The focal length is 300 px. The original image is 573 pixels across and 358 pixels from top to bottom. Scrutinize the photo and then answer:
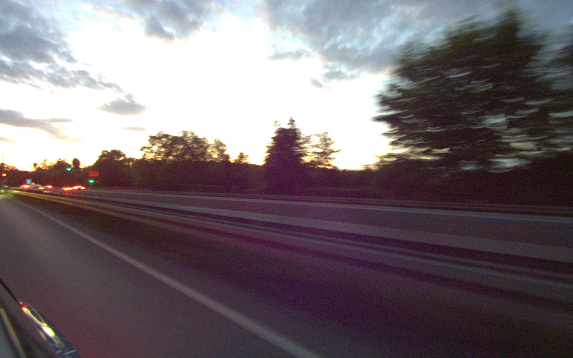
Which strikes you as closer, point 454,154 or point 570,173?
point 570,173

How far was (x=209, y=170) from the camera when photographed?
172 ft

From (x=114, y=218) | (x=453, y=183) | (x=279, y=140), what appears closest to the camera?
(x=114, y=218)

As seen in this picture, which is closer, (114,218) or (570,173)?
(114,218)

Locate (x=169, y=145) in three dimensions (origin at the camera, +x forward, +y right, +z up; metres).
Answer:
(55.17, -20.80, 5.80)

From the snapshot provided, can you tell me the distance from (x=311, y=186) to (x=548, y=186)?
2430 centimetres

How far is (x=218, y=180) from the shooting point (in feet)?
181

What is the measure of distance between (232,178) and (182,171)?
15267 mm

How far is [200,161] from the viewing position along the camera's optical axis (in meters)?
55.5

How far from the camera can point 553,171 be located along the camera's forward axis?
16.5 meters

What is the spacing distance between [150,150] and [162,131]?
450 centimetres

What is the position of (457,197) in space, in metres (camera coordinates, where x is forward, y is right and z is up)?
(18.55, 10.96, -1.15)

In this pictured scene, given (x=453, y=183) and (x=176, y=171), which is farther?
(x=176, y=171)

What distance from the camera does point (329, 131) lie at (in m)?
48.2

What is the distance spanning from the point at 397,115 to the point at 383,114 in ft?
3.00

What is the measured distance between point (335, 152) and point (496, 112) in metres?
31.3

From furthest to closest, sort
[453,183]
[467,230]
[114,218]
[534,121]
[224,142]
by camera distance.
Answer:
[224,142] > [453,183] > [534,121] > [114,218] > [467,230]

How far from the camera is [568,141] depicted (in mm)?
14534

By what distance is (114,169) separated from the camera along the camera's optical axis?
78171 mm

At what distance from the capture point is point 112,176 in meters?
78.1

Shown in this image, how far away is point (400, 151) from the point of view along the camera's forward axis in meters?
22.5

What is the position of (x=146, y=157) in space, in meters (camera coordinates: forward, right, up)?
(61.14, -27.95, 4.17)

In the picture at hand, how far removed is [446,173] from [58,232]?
20.3 meters
